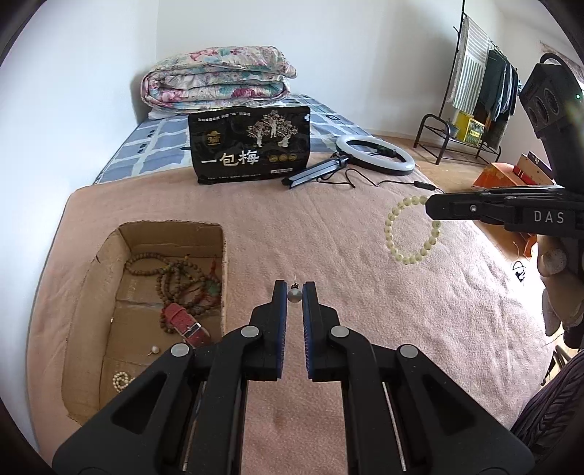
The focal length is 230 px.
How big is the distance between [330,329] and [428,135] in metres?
2.513

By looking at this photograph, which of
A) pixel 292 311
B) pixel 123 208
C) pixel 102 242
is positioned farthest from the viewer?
pixel 123 208

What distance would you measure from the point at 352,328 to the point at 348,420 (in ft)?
0.722

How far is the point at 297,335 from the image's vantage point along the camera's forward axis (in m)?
0.237

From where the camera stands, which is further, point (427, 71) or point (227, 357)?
point (427, 71)

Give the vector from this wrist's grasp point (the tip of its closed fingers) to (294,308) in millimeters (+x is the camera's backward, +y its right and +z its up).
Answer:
(-133, 2, -60)

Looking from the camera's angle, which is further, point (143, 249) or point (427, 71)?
point (427, 71)

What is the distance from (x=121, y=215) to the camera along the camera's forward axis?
0.339 metres

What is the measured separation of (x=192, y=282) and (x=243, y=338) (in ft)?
0.707

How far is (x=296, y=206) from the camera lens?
0.411m

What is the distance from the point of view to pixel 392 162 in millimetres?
539

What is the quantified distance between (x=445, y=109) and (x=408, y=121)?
41.7 cm

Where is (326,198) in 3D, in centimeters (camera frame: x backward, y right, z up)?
(-43.8, 6.7, 6.2)

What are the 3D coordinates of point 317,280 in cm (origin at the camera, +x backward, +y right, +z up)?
(-29.8, 3.2, -6.7)

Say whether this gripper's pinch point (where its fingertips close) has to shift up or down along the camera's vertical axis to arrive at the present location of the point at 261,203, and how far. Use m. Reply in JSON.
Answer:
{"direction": "up", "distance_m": 0.084}

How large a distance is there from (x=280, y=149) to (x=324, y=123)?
1.887ft

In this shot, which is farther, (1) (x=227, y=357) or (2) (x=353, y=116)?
(2) (x=353, y=116)

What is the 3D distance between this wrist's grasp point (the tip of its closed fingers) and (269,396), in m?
0.146

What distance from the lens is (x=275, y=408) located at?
0.175 m

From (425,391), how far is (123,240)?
35.2 centimetres

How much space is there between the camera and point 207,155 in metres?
0.389

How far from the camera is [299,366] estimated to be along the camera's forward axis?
211 millimetres

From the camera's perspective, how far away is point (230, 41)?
3.314ft

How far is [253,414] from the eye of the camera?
0.166 m

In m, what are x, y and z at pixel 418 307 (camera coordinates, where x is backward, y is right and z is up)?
(-0.273, 0.179, -0.109)

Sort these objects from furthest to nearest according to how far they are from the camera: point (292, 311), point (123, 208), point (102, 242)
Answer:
point (123, 208)
point (102, 242)
point (292, 311)

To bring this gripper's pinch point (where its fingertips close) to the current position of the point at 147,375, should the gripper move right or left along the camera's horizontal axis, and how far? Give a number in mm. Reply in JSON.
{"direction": "left", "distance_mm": 48}
